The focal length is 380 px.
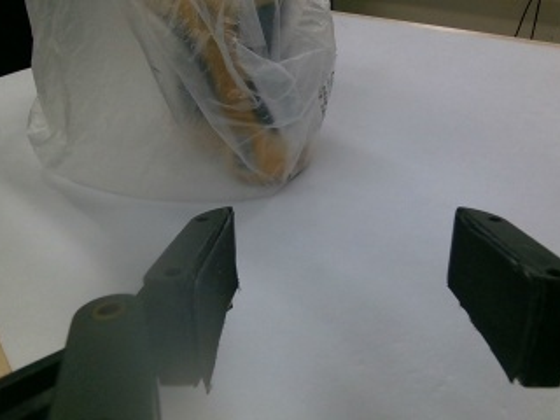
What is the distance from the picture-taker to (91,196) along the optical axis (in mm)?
295

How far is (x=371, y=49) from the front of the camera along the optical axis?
1.396 ft

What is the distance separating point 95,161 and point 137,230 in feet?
0.207

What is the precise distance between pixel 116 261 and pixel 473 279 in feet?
0.689

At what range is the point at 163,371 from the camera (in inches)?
2.87

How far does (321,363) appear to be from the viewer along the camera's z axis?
169mm

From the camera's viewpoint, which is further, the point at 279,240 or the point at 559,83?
the point at 559,83

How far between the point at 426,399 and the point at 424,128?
0.209 m

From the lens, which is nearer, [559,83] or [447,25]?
[559,83]

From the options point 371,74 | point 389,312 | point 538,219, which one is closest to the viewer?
point 389,312

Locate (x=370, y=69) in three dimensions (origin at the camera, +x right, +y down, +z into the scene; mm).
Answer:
(94, -146, 388)

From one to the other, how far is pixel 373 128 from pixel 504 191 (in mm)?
114

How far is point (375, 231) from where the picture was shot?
22.2 centimetres

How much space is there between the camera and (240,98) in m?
0.216

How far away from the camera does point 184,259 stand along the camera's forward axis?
0.248 ft

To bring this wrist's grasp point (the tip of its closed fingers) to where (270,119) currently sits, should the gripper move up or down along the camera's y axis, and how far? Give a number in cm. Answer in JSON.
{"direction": "up", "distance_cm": 6.0}

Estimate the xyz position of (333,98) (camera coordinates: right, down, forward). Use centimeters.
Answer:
(5.1, -10.4, 35.4)

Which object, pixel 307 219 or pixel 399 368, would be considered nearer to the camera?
pixel 399 368

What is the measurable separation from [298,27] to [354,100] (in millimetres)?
139

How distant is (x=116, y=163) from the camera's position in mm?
272

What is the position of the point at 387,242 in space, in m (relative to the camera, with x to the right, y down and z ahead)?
(0.062, 0.019, 0.215)

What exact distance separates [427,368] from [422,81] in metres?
0.280

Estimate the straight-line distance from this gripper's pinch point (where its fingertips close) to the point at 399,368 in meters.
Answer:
0.087

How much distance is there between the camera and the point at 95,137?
0.265 meters

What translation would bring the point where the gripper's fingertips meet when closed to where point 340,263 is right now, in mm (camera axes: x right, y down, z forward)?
(16, 23, 98)

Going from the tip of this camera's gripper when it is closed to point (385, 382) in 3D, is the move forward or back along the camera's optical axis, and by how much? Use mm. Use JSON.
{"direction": "forward", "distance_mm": 46}

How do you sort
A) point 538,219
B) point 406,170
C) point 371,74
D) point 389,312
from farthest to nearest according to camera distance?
point 371,74 → point 406,170 → point 538,219 → point 389,312
